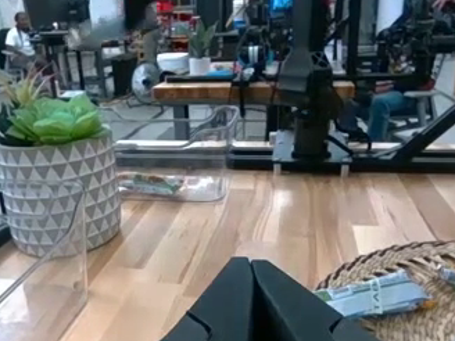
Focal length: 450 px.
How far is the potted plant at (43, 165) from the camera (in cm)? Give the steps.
Physical size ≈ 11.9 cm
Endpoints: (2, 175), (113, 149)
Size in pixels = sqrt((113 - 2)^2 + (175 - 149)^2) = 114 px
Distance = focal length * physical size / size in pixels = 450 * 11.9 / 114 = 47.0 cm
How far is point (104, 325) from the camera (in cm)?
38.8
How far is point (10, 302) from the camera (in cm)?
42.4
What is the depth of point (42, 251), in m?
0.500
